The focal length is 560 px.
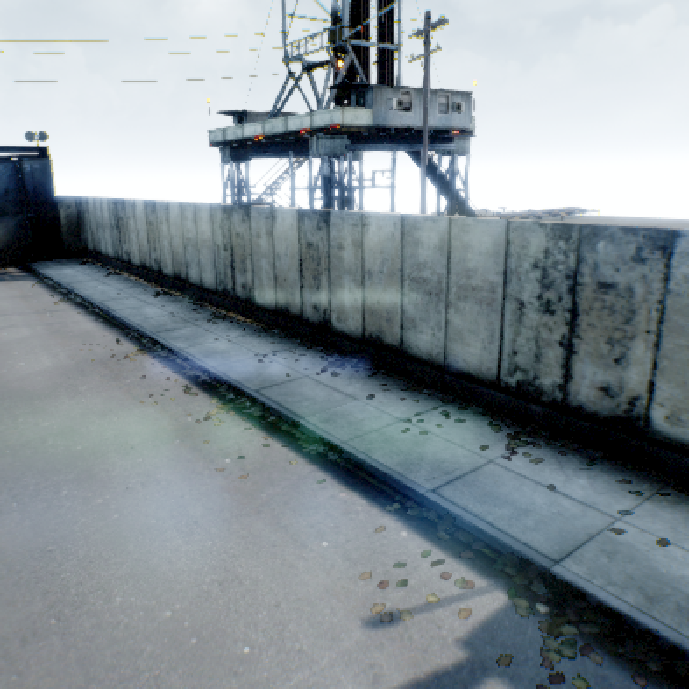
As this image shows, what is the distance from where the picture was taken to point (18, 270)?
2814 centimetres

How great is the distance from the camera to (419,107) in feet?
90.3

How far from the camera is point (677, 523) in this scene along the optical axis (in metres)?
7.32

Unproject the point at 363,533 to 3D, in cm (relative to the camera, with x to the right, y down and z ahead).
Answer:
(22, 242, 734)

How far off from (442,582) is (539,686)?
4.72 ft

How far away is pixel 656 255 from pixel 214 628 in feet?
23.5

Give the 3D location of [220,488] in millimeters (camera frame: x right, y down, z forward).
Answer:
(-1884, 2129, 8313)

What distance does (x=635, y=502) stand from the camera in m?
7.75

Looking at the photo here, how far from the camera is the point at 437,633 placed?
5.81m

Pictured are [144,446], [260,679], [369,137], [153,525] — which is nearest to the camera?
[260,679]

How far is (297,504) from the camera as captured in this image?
795 centimetres

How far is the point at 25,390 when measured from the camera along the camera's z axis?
12.1m

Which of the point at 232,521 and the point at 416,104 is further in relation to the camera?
the point at 416,104

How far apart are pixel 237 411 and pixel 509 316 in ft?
17.6

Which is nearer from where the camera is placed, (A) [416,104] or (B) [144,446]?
(B) [144,446]

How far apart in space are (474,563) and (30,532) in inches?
224

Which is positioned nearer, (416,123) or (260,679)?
(260,679)

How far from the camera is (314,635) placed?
5.74m

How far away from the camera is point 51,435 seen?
994cm

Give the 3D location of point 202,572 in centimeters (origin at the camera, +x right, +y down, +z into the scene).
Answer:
(-169, 267, 658)

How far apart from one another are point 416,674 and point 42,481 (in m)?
6.24

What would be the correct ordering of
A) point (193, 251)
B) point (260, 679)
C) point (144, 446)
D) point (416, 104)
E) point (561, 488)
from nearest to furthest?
point (260, 679), point (561, 488), point (144, 446), point (193, 251), point (416, 104)

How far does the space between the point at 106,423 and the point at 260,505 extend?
429 centimetres
